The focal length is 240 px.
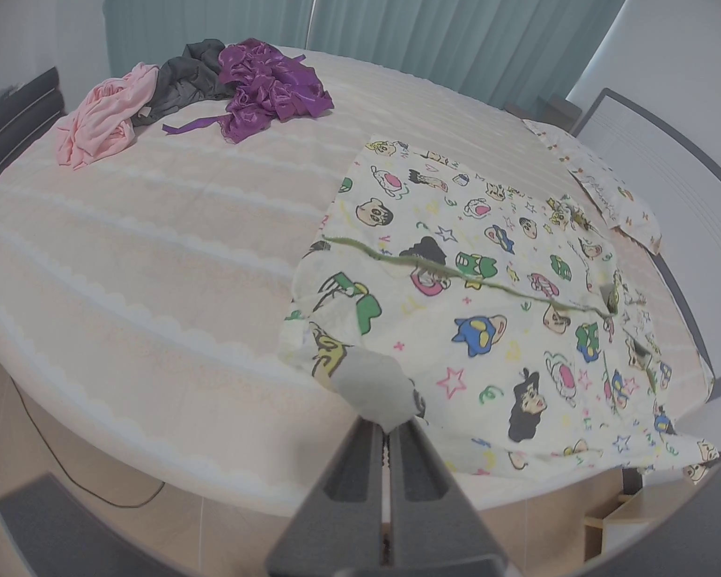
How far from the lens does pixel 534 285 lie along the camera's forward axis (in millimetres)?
246

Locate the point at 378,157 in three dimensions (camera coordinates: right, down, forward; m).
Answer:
(0.023, -0.188, 0.319)

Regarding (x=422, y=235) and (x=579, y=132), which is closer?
(x=422, y=235)

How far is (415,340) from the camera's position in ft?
0.581

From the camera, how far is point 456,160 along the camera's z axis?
15.34 inches

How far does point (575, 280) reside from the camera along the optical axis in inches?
11.05

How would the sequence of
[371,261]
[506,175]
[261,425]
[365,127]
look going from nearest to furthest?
[261,425]
[371,261]
[365,127]
[506,175]

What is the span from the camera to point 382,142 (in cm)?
34.7

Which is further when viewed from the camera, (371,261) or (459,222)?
(459,222)

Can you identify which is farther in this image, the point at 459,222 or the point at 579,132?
the point at 579,132

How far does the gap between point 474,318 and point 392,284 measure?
0.078 meters

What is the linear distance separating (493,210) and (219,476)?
16.47 inches

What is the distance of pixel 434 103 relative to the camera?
2.058ft

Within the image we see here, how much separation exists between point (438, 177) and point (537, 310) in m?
0.235

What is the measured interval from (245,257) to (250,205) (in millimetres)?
70

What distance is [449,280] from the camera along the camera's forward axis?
0.705ft

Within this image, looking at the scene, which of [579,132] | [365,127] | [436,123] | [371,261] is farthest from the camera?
[579,132]

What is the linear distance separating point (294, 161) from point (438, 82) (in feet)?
4.710

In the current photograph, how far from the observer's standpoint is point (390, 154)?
0.333 meters

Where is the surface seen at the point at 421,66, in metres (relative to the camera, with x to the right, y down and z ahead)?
(0.321, -1.268, 1.036)

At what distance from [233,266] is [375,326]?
0.124 metres

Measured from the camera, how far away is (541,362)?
7.35 inches

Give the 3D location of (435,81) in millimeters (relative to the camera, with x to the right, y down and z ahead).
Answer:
(418, -1223, 1099)
